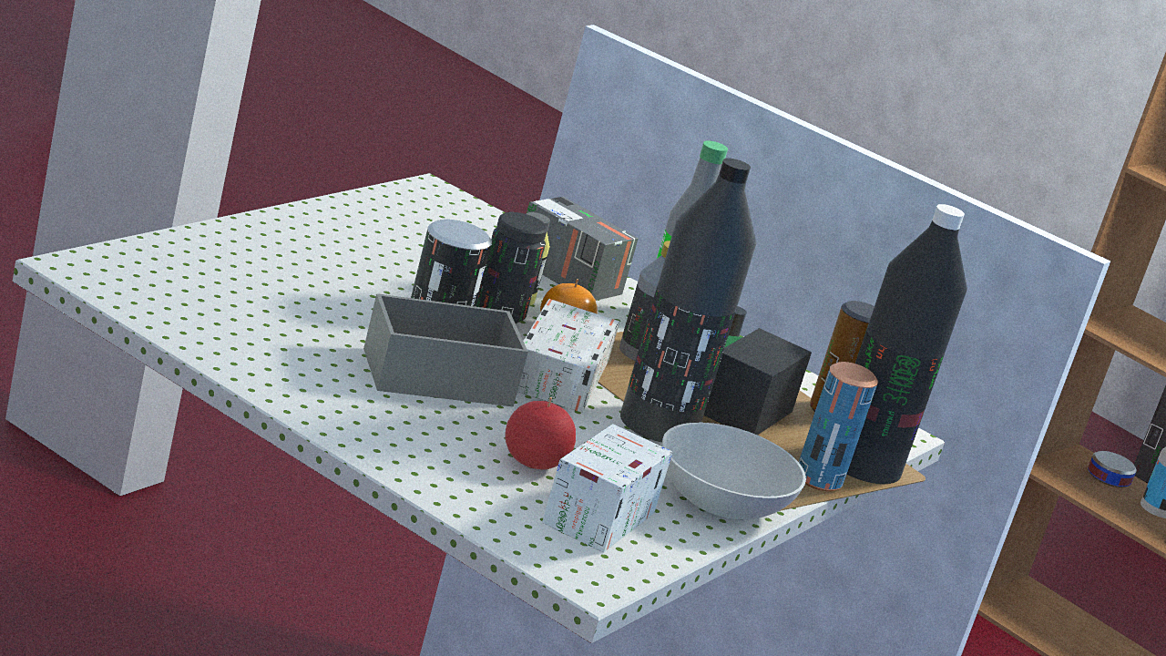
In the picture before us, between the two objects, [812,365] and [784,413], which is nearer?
[784,413]

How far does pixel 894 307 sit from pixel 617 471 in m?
0.41

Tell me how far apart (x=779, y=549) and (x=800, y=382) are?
0.64 meters

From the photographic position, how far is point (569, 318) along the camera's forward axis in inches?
97.46

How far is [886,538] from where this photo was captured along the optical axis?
298.7 centimetres

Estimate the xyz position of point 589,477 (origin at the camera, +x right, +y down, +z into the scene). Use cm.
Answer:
(0.7, 14.3, 210.2)

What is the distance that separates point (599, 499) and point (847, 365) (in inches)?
14.78

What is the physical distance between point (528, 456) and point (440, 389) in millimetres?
165

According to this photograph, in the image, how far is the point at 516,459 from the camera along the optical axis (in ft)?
7.31

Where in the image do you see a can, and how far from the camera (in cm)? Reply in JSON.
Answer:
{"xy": [837, 425], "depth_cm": 232.4}

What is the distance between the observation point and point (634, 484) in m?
2.12

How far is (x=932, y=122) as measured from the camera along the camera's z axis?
547.2cm

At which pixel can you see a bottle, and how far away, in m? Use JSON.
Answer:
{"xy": [692, 308], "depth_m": 2.305}

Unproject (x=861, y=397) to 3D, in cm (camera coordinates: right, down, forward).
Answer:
(29.3, 7.3, 231.2)

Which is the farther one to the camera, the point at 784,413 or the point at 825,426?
the point at 784,413

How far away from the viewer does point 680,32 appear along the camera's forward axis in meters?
5.98

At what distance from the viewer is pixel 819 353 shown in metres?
2.99

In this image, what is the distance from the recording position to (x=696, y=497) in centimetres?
221.0

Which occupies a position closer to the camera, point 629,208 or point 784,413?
point 784,413
